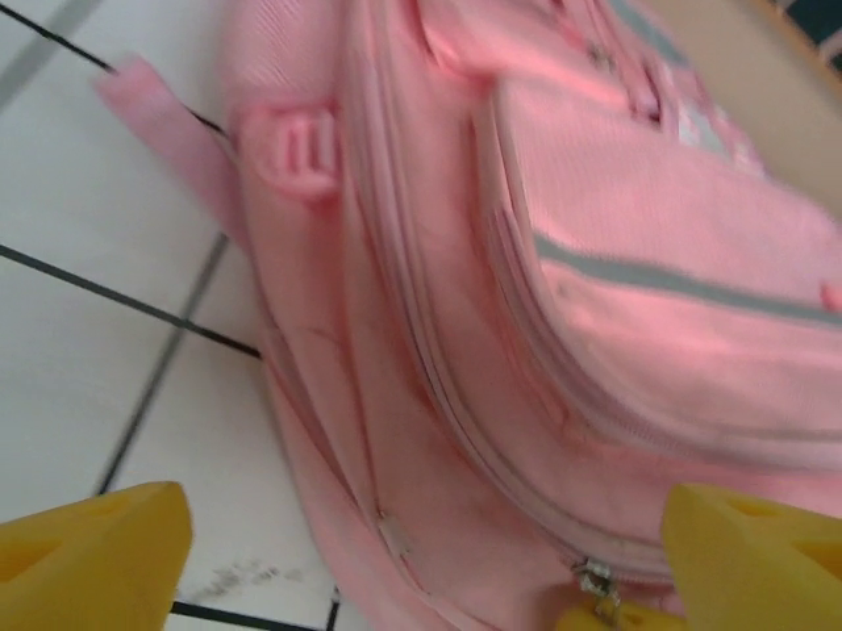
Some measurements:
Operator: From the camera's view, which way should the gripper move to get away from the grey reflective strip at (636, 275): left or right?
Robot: Left
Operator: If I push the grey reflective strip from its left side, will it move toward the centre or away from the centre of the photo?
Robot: Away from the centre
